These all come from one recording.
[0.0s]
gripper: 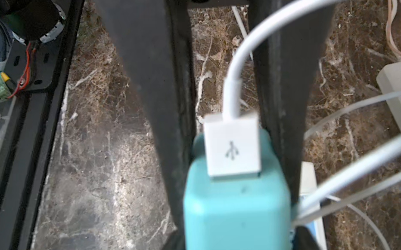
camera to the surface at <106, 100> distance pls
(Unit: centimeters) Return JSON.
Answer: {"answer_cm": 39.2}
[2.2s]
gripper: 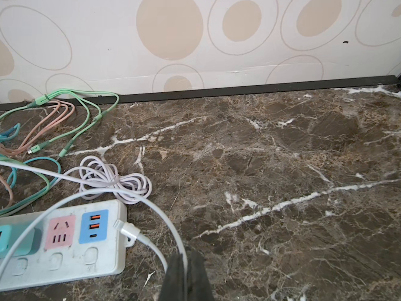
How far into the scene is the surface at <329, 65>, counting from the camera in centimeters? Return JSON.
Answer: {"answer_cm": 38.4}
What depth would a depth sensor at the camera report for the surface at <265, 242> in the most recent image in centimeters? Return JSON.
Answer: {"answer_cm": 25.6}
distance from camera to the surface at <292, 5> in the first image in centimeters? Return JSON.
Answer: {"answer_cm": 6.5}
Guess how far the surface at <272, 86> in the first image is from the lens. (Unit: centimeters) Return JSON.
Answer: {"answer_cm": 7.4}
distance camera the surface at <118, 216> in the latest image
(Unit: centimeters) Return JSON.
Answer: {"answer_cm": 24.5}
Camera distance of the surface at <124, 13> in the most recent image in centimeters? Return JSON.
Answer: {"answer_cm": 29.4}
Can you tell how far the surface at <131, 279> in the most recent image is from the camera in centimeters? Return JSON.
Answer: {"answer_cm": 23.8}
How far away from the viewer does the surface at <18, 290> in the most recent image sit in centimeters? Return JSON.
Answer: {"answer_cm": 23.3}
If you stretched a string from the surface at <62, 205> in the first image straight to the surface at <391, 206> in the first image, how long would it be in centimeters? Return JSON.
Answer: {"answer_cm": 35.6}
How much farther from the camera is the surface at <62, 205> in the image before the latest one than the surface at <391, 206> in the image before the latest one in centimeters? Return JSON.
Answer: {"answer_cm": 5.8}
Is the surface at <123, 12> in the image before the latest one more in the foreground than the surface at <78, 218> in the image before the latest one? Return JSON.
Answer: {"answer": true}
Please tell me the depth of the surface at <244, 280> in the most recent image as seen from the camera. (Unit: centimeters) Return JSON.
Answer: {"answer_cm": 23.7}
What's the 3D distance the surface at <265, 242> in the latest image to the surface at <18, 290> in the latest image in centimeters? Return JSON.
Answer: {"answer_cm": 30.8}
